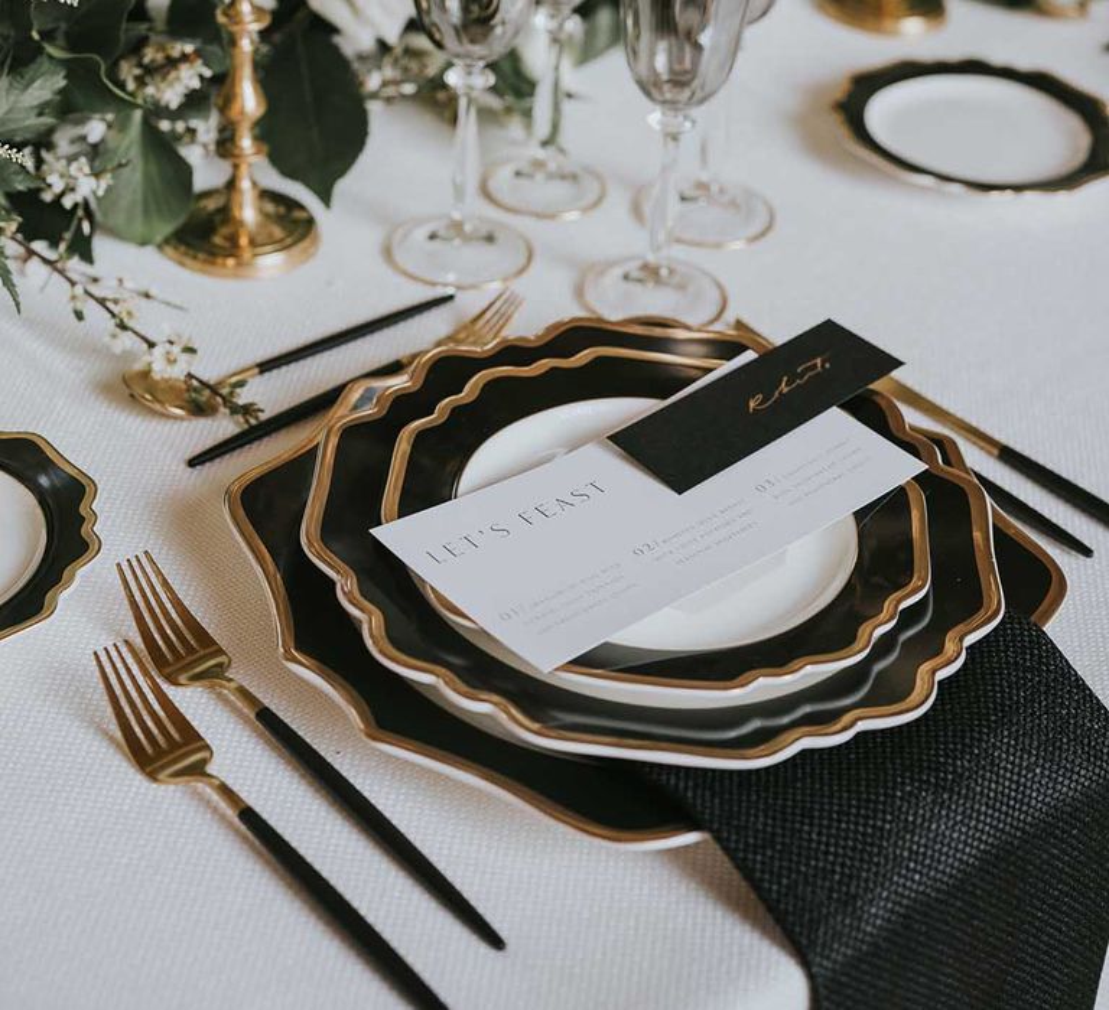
Question: Relative to the black and gold dinnerware @ (579, 713), how far back does the black place card @ (754, 406) sit?
Answer: 6 inches.

Question: Relative to the gold fork @ (211, 670), how far back does the spot at (418, 71) sit?
Answer: 15 inches.

Question: From where this photo was taken, how far away is the stacked place setting @ (656, 671)?
Answer: 30 inches.

Question: Has the black plate with gold rim @ (442, 732) got more than 70 inches of space between it and the camera? (yes/no)
Answer: No.

